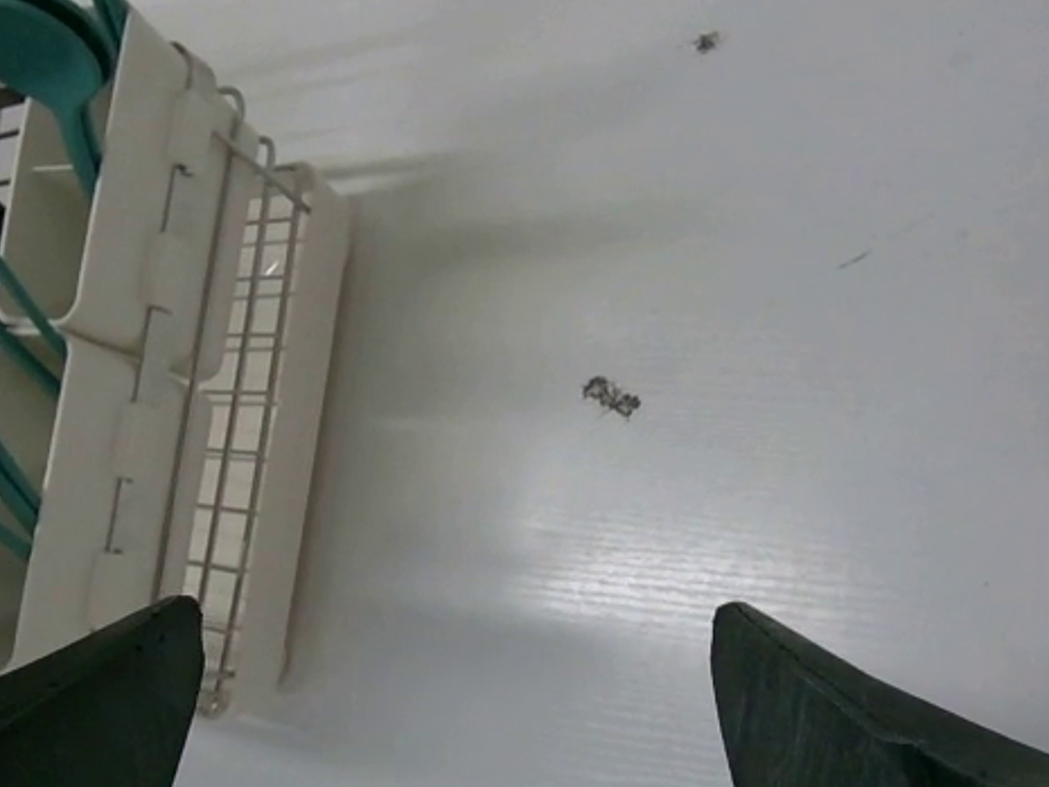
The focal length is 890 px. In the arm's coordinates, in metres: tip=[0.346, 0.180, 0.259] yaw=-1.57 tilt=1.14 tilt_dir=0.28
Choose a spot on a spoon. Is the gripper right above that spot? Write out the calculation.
Spoon: pixel (39, 30)
Where the gripper would land: (785, 654)
Offset right in the picture ≈ -0.163 m
Offset up in the picture ≈ 0.189 m
Picture right, in the arm's axes = (cos(yaw), sin(yaw)) = (cos(-1.57), sin(-1.57)) = (0.001, -1.000)
Picture up, in the arm's axes = (-sin(yaw), cos(yaw)) = (1.000, 0.001)
Move = offset right × picture right + offset up × picture up = -0.163 × (0.001, -1.000) + 0.189 × (1.000, 0.001) = (0.189, 0.163) m
Goal = tip + move = (0.346, 0.180) + (0.189, 0.163) = (0.535, 0.343) m
Length of the move = √(0.189² + 0.163²) = 0.250 m
Lined up (within 0.02 m)? 0.250 ≥ 0.02, so no
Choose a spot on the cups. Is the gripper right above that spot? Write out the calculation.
Cups: pixel (118, 357)
Where the gripper would land: (785, 654)
Offset right in the picture ≈ -0.208 m
Offset up in the picture ≈ 0.111 m
Picture right, in the arm's axes = (cos(yaw), sin(yaw)) = (cos(-1.57), sin(-1.57)) = (0.001, -1.000)
Picture up, in the arm's axes = (-sin(yaw), cos(yaw)) = (1.000, 0.001)
Move = offset right × picture right + offset up × picture up = -0.208 × (0.001, -1.000) + 0.111 × (1.000, 0.001) = (0.111, 0.208) m
Goal = tip + move = (0.346, 0.180) + (0.111, 0.208) = (0.457, 0.388) m
Length of the move = √(0.111² + 0.208²) = 0.236 m
Lined up (within 0.02 m)? 0.236 ≥ 0.02, so no
